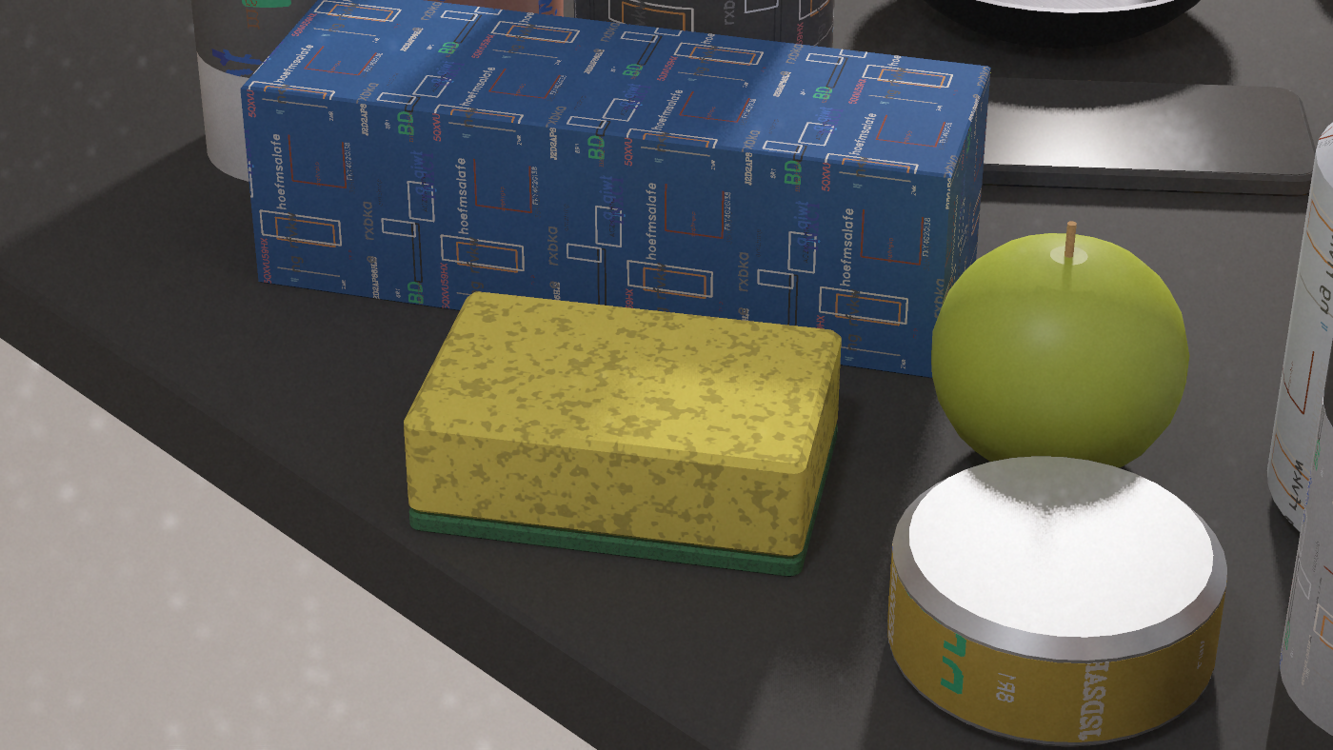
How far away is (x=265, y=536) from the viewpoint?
205.5cm

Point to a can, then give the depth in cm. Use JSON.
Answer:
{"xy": [1056, 601], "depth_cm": 65.9}

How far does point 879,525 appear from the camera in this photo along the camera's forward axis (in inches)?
29.29

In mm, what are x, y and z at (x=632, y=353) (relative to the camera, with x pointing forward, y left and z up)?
(750, 10, 6)

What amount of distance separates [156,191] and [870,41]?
0.276 meters

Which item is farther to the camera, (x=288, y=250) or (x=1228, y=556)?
(x=288, y=250)

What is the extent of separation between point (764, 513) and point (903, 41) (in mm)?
337

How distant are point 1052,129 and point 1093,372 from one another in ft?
0.727

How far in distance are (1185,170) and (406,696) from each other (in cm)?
110.0

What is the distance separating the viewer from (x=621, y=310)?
0.769 metres

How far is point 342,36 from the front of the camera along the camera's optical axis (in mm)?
843

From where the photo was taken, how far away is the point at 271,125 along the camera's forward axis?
819 millimetres

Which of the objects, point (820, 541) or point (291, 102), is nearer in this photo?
point (820, 541)

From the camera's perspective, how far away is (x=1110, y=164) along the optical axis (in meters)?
0.904

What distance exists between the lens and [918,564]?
671mm

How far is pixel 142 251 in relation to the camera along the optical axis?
2.853ft

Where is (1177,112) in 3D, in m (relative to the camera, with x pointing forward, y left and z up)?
(0.935, -0.179, 0.092)
